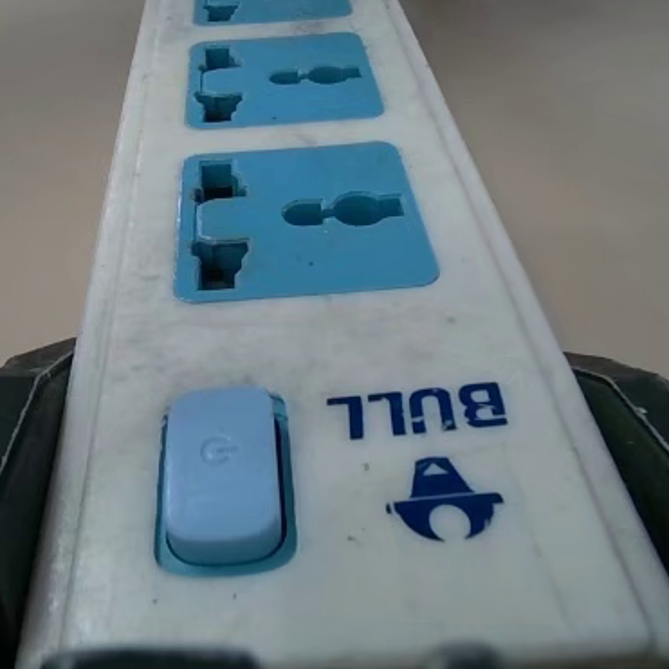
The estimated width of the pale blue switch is 1.0 cm.
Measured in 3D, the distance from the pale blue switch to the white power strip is 2.2 cm.
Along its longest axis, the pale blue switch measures 1.6 cm.
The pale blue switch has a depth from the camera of 6.4 cm.
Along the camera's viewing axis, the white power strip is 8.0 cm out.
